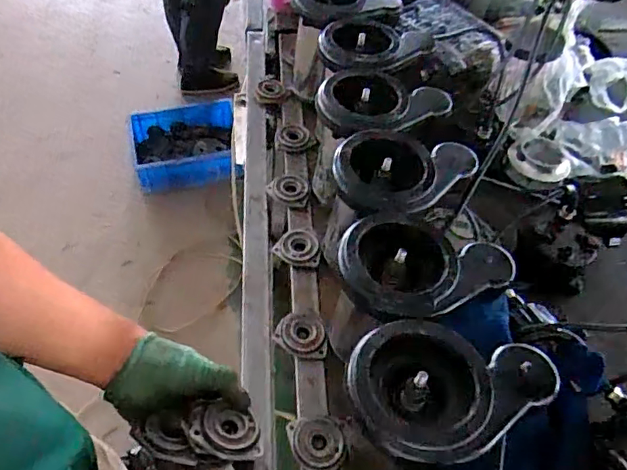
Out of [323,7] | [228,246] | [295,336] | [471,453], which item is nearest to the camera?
[471,453]

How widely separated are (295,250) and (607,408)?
39.6 cm

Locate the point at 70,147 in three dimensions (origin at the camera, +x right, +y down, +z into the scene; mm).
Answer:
(-994, -358, 2000)

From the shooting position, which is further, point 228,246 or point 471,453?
point 228,246

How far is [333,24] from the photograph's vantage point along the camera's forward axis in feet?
2.617

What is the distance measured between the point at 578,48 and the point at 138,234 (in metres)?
1.386

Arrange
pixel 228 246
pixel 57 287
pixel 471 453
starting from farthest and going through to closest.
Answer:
pixel 228 246 > pixel 57 287 > pixel 471 453

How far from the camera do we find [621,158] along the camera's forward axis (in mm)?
832

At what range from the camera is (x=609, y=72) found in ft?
3.119

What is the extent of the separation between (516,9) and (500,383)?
895 mm

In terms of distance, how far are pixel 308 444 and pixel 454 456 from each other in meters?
0.212

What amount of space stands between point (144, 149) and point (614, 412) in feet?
5.519

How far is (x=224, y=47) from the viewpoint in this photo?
226.2cm

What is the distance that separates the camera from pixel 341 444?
567 millimetres

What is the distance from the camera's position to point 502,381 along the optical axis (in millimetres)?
450

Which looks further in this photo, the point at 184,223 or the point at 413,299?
the point at 184,223

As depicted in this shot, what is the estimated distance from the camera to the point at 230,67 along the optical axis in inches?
90.83

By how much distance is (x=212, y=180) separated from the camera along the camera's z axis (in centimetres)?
177.1

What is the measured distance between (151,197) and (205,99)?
45.0 centimetres

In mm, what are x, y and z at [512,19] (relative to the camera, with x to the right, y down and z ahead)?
(379, -416, 1043)

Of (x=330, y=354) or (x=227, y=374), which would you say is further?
(x=330, y=354)

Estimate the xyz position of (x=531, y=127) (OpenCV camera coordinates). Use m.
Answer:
(0.342, -0.171, 0.861)

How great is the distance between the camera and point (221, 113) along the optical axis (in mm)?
1915
